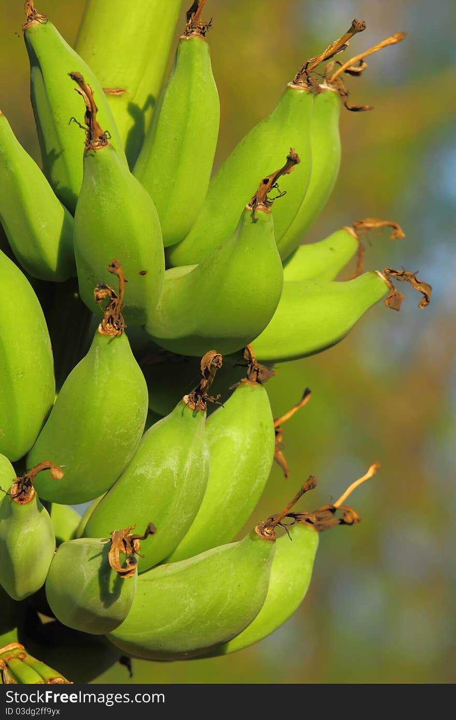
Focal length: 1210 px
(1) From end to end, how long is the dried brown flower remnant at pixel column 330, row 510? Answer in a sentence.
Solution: I'd put the dried brown flower remnant at pixel column 330, row 510 at 5.3 centimeters.
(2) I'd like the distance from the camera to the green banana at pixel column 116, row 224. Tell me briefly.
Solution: 50.6 centimeters or so.
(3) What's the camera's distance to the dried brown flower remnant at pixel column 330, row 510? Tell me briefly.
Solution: Roughly 61.0 centimeters from the viewpoint.
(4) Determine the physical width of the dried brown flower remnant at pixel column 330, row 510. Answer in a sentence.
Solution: My estimate is 1.3 centimeters.
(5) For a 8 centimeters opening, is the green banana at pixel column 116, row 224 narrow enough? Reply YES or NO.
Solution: YES
